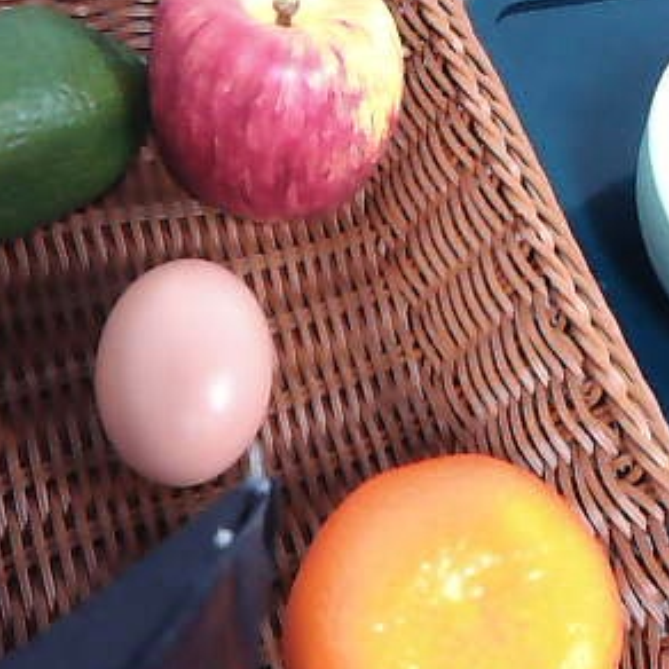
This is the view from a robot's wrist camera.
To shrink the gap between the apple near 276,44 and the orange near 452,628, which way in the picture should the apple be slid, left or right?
right
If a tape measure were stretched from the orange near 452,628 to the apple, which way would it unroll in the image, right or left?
left
